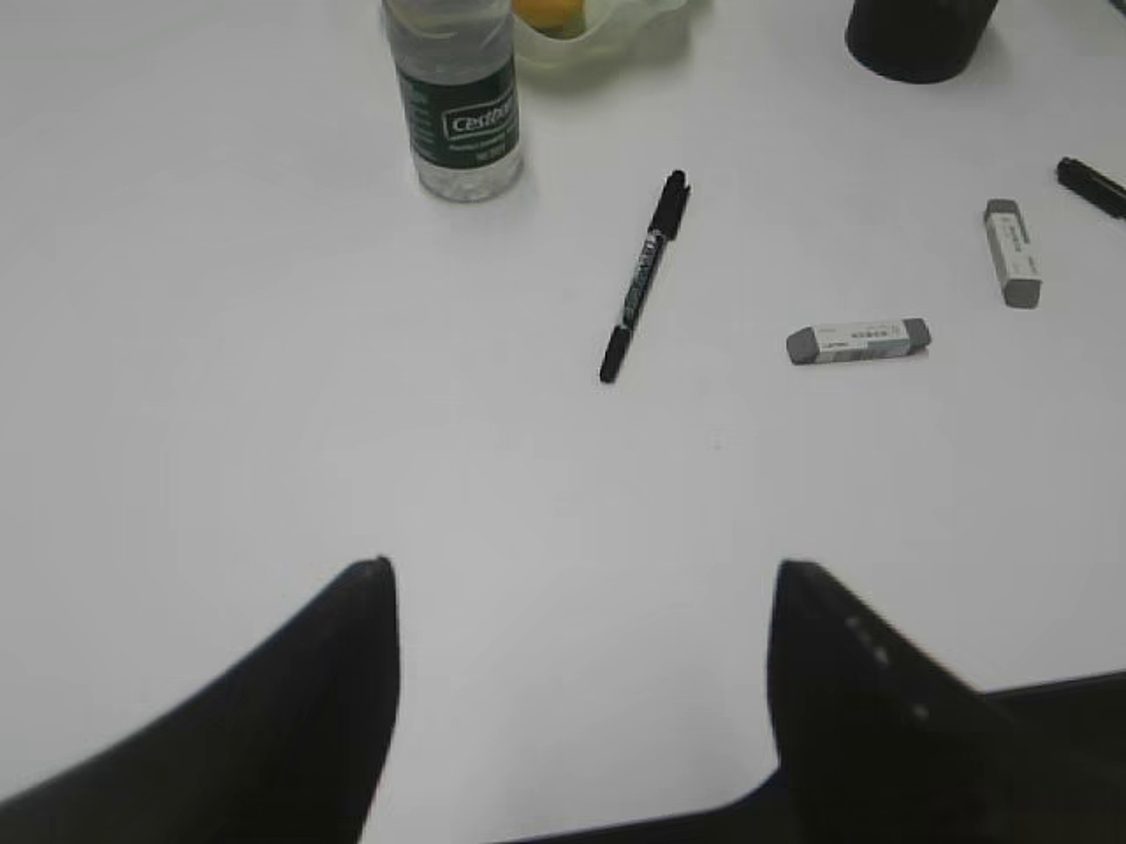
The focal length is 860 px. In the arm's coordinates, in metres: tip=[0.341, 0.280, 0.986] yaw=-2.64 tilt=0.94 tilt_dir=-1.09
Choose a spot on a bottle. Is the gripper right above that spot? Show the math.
Bottle: at (451, 44)
Spot straight below the gripper: (551, 824)
Gap right in the image ≈ -0.051 m
Gap up in the image ≈ 0.304 m
Image right, in the arm's axes = (cos(yaw), sin(yaw)) = (cos(-2.64), sin(-2.64)) = (-0.877, -0.481)
Image up, in the arm's axes = (-sin(yaw), cos(yaw)) = (0.481, -0.877)
Move = gap right × image right + gap up × image up = -0.051 × (-0.877, -0.481) + 0.304 × (0.481, -0.877) = (0.191, -0.242) m
New position = tip + move = (0.341, 0.280) + (0.191, -0.242) = (0.532, 0.038) m
Distance to move = √(0.191² + (-0.242)²) = 0.308 m
Lined up (within 0.02 m)? 0.308 ≥ 0.02, so no
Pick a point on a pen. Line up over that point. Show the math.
Pen: at (674, 197)
Spot straight below the gripper: (551, 824)
Gap right in the image ≈ 0.061 m
Gap up in the image ≈ 0.298 m
Image right, in the arm's axes = (cos(yaw), sin(yaw)) = (cos(-2.64), sin(-2.64)) = (-0.877, -0.481)
Image up, in the arm's axes = (-sin(yaw), cos(yaw)) = (0.481, -0.877)
Move = gap right × image right + gap up × image up = 0.061 × (-0.877, -0.481) + 0.298 × (0.481, -0.877) = (0.090, -0.291) m
New position = tip + move = (0.341, 0.280) + (0.090, -0.291) = (0.431, -0.011) m
Distance to move = √(0.090² + (-0.291)²) = 0.305 m
Already lined up (within 0.02 m)? 0.305 ≥ 0.02, so no
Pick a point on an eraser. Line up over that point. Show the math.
Eraser: at (1017, 273)
Spot straight below the gripper: (551, 824)
Gap right in the image ≈ 0.227 m
Gap up in the image ≈ 0.246 m
Image right, in the arm's axes = (cos(yaw), sin(yaw)) = (cos(-2.64), sin(-2.64)) = (-0.877, -0.481)
Image up, in the arm's axes = (-sin(yaw), cos(yaw)) = (0.481, -0.877)
Move = gap right × image right + gap up × image up = 0.227 × (-0.877, -0.481) + 0.246 × (0.481, -0.877) = (-0.081, -0.325) m
New position = tip + move = (0.341, 0.280) + (-0.081, -0.325) = (0.260, -0.045) m
Distance to move = √((-0.081)² + (-0.325)²) = 0.335 m
Already lined up (within 0.02 m)? 0.335 ≥ 0.02, so no
